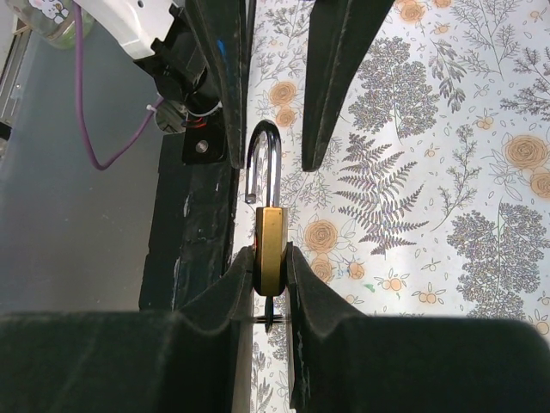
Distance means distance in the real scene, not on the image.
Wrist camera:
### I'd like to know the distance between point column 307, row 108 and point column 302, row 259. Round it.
0.06 m

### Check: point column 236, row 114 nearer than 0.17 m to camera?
yes

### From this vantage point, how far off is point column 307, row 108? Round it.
0.13 m

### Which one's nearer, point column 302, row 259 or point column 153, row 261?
point column 302, row 259

